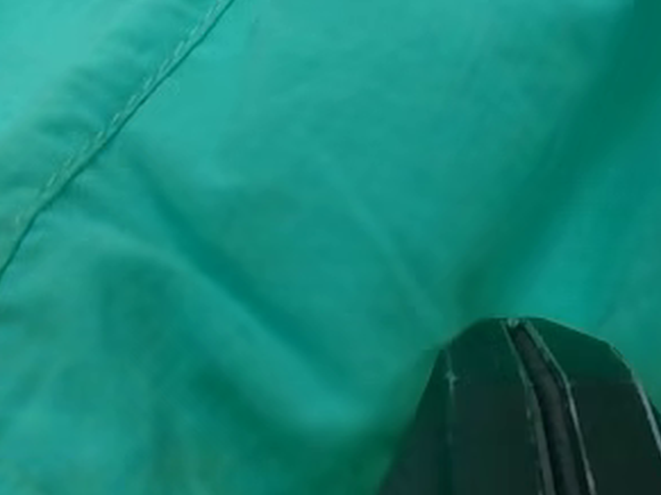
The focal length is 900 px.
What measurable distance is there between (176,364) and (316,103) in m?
0.03

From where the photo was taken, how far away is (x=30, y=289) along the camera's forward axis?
0.271 feet

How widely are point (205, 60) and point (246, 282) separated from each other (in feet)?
0.09

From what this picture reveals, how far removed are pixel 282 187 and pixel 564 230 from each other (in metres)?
0.03

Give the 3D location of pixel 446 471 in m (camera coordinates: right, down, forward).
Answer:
(0.009, 0.017, 0.066)

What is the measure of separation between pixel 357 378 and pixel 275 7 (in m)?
0.04

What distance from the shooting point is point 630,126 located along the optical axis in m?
0.10

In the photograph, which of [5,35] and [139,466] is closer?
[139,466]

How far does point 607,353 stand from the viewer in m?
0.07

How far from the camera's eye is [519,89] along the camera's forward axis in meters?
0.10

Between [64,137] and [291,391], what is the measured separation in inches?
1.39

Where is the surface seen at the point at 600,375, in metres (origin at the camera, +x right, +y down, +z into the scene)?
(0.022, 0.011, 0.072)

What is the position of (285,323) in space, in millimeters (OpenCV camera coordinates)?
(-4, 7, 86)

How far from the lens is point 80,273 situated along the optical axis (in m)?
0.08

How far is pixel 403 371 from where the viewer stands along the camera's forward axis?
0.275ft

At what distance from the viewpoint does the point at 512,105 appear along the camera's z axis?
0.313 ft

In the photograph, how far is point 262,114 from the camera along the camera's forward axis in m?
0.09

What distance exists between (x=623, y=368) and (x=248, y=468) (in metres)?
0.03

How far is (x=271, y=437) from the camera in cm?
8.1
